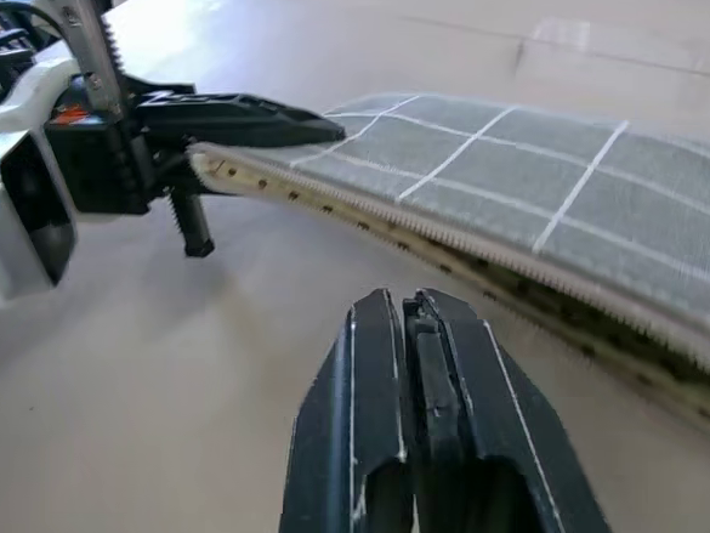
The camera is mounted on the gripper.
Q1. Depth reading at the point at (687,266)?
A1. 11 cm.

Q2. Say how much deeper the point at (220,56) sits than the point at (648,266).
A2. 26 cm.

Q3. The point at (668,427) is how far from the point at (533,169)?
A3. 8 cm.

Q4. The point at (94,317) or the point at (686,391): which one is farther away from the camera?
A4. The point at (94,317).

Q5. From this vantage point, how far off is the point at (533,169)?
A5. 15 cm.

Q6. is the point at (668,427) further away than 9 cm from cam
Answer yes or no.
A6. Yes.

